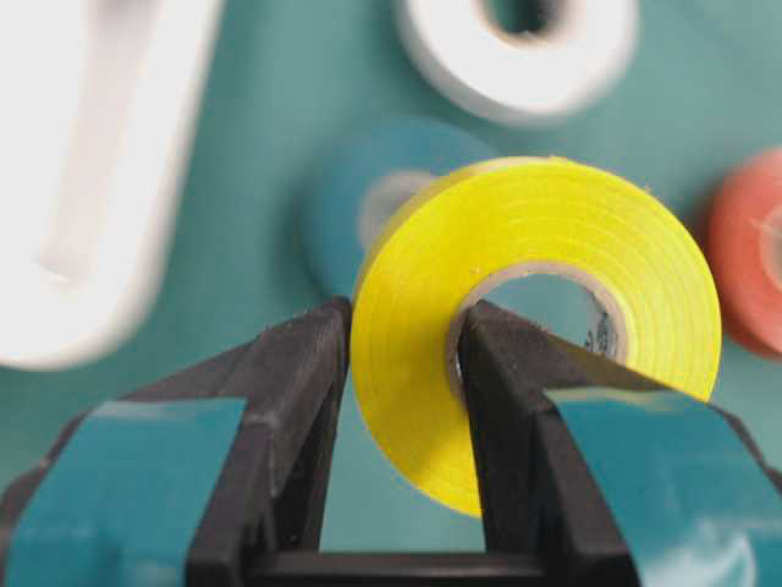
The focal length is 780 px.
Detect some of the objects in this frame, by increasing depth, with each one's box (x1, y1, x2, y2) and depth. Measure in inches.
white plastic tray: [0, 0, 221, 369]; 9.7 in
blue tape roll: [303, 117, 497, 296]; 9.8 in
white tape roll: [398, 0, 638, 125]; 10.0 in
red tape roll: [706, 148, 782, 360]; 10.5 in

